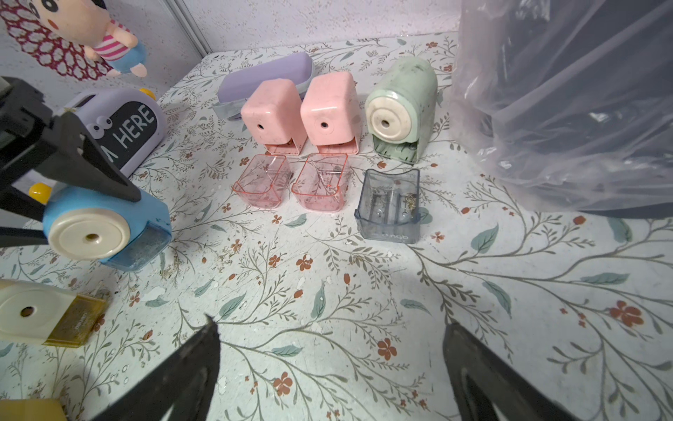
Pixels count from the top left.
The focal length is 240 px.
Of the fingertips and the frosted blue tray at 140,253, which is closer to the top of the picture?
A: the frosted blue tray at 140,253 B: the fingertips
A
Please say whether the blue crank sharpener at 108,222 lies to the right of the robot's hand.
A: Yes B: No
B
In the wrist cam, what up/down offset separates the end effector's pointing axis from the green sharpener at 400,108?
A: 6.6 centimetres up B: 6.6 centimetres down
A
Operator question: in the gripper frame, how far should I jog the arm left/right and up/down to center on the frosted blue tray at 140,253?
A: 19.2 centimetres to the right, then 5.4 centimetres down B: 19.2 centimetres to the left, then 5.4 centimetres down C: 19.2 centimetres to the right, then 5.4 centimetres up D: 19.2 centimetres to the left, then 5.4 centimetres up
B
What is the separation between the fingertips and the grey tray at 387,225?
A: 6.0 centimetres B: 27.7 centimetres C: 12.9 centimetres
C
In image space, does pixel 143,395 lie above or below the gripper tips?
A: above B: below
B
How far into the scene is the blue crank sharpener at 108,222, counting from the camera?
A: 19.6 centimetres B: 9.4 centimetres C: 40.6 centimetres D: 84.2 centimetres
A
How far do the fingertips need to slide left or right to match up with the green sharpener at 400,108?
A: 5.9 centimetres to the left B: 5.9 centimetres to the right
B
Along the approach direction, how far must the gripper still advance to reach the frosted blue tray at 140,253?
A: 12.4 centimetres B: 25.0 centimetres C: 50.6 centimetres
A
